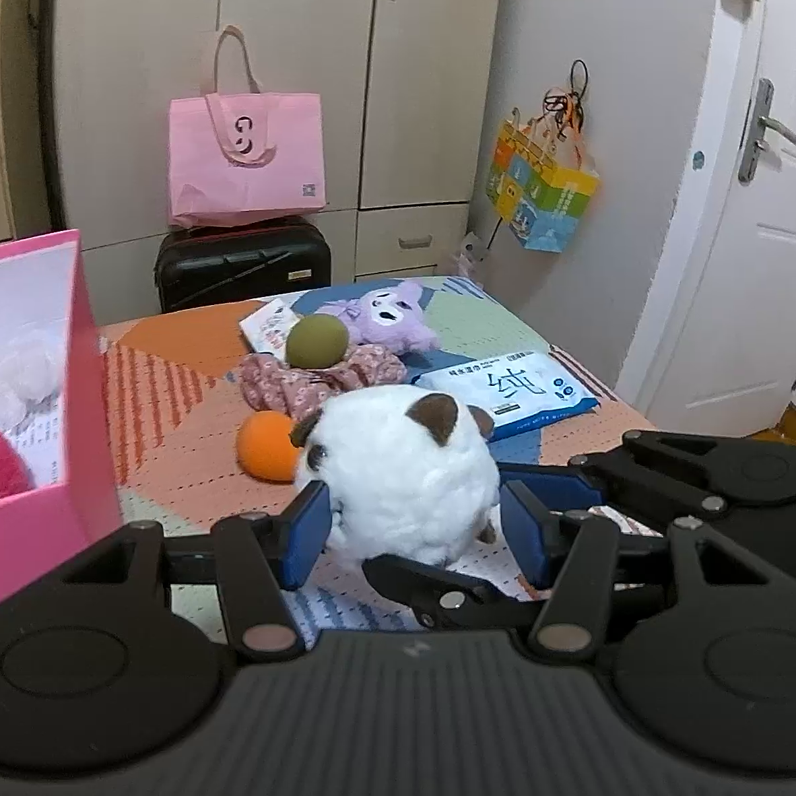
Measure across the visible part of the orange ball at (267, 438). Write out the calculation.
Actual span ≈ 4.3 cm
Edges: (267, 411), (267, 483)
Span in pixels = 483 - 411 = 72 px
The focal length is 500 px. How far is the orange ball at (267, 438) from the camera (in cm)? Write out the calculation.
Distance = focal length × actual span / span in pixels = 500 × 4.3 / 72 = 29.9 cm
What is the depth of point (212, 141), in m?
0.84
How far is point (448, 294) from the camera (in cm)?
52.6
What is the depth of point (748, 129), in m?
0.71
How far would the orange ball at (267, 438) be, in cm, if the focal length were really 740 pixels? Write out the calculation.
Distance = focal length × actual span / span in pixels = 740 × 4.3 / 72 = 44.2 cm
